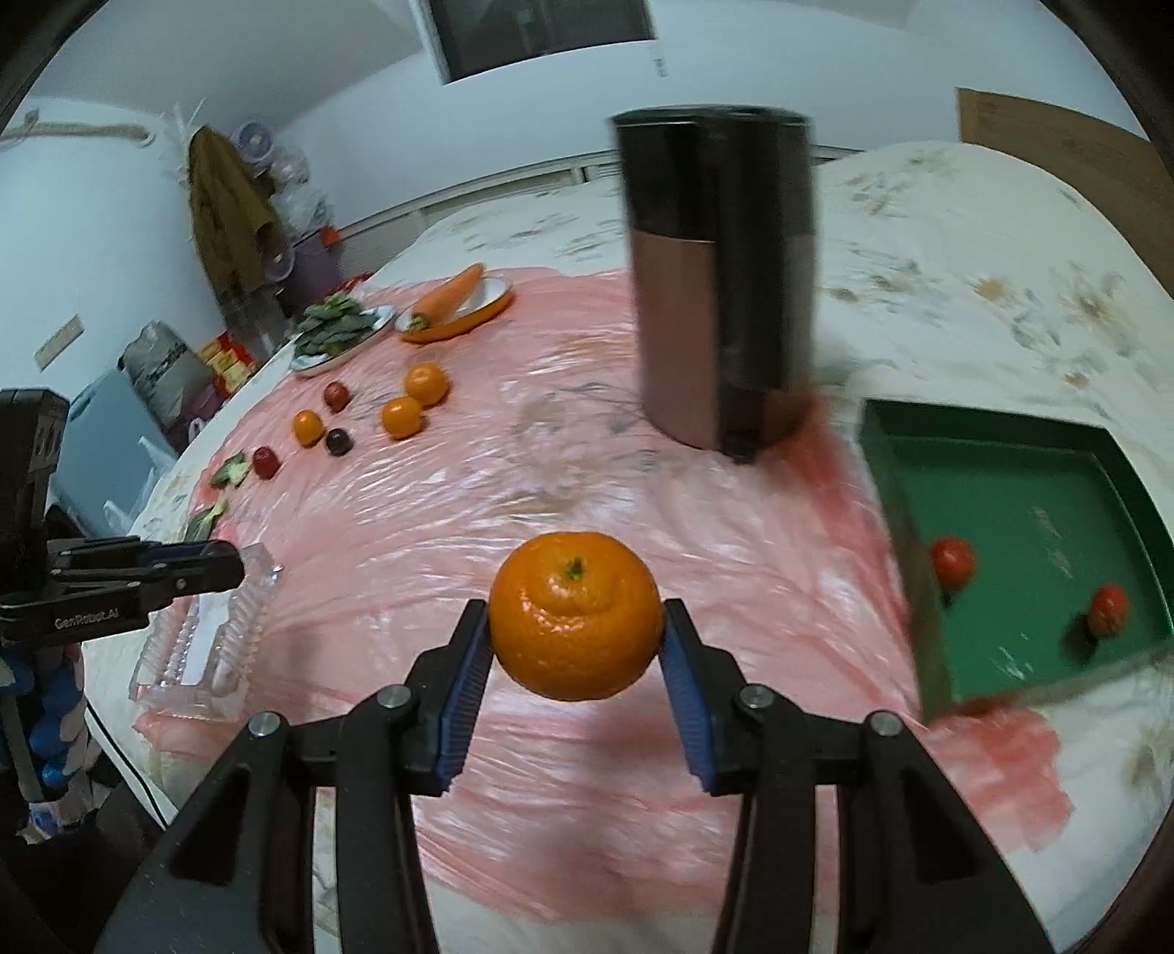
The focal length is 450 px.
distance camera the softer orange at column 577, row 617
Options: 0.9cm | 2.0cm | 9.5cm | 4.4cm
9.5cm

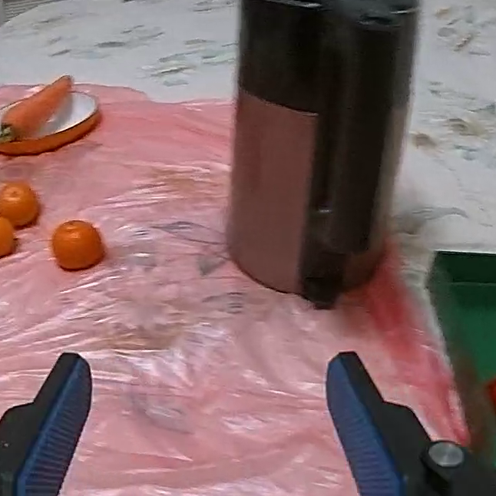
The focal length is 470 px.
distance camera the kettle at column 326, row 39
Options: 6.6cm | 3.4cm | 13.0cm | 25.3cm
25.3cm

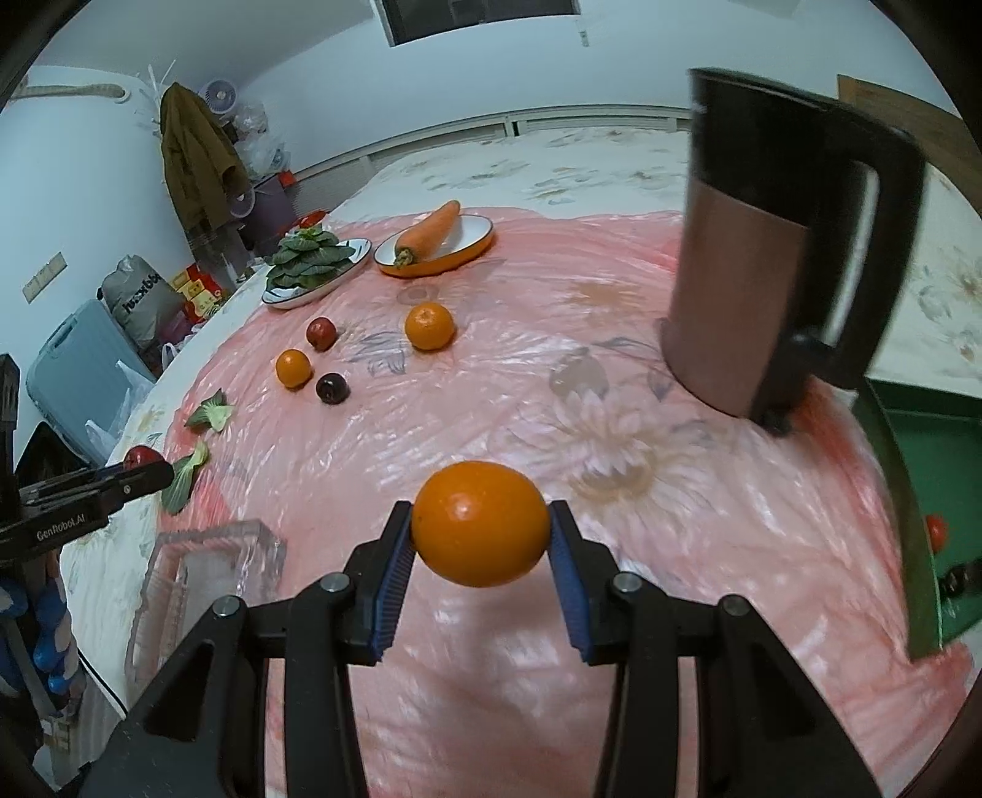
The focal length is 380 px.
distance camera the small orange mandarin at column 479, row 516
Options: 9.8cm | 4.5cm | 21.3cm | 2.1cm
9.8cm

